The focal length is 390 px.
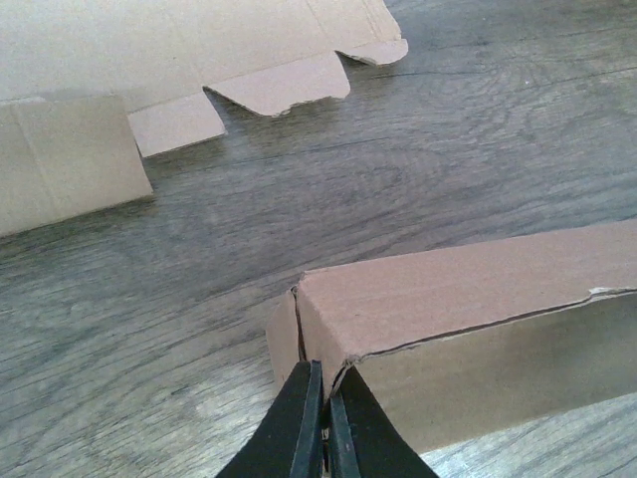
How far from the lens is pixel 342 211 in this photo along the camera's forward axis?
0.224 m

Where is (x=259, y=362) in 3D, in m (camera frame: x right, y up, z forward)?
(-0.031, -0.059, 0.191)

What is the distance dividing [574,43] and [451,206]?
197 millimetres

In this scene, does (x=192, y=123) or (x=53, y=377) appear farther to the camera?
(x=192, y=123)

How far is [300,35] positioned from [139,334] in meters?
0.204

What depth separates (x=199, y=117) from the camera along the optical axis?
214mm

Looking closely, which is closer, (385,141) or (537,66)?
(385,141)

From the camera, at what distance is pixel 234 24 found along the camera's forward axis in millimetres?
244

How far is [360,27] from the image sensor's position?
263 millimetres

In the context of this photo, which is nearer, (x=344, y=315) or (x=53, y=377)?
(x=344, y=315)

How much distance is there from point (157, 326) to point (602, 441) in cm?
24.7

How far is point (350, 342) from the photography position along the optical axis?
0.077 m

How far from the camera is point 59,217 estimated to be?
0.574 feet

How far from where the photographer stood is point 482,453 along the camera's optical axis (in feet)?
0.654

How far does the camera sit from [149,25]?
23.1 centimetres

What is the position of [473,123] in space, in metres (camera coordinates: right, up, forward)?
(0.102, 0.080, 0.263)

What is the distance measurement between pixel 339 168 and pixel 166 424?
160 mm

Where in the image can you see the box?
(457, 308)
